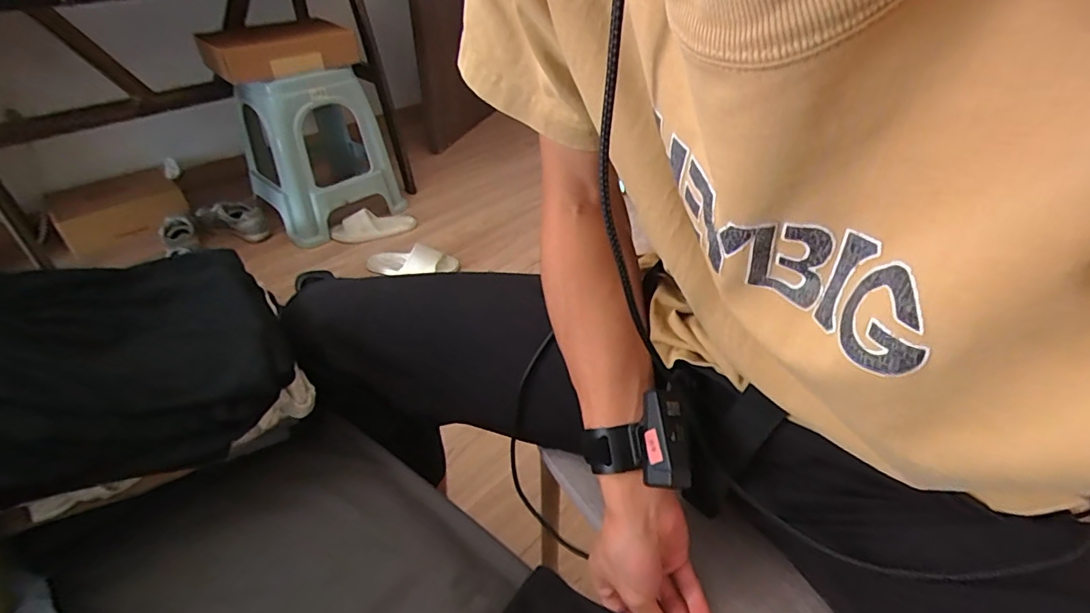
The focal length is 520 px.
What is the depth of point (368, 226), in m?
1.61
